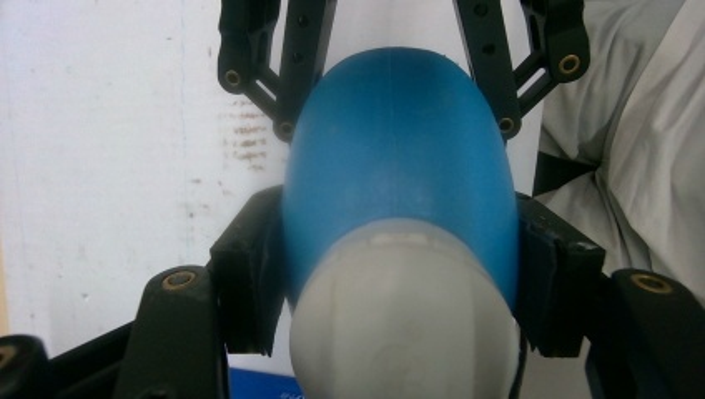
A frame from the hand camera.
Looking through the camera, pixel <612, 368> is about 6.6 cm away.
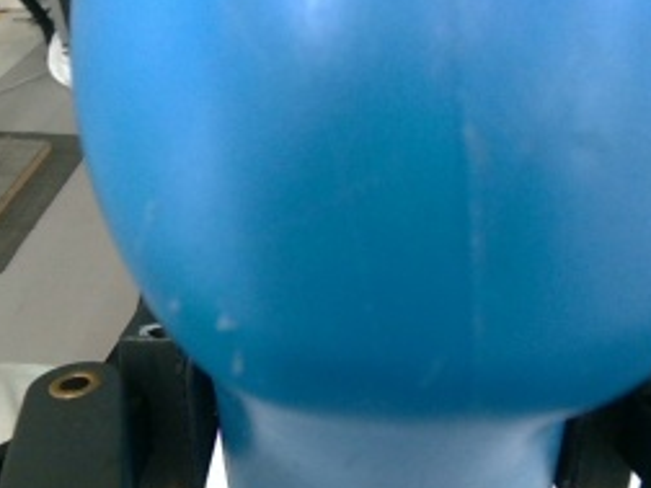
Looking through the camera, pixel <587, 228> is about 4.5 cm away.
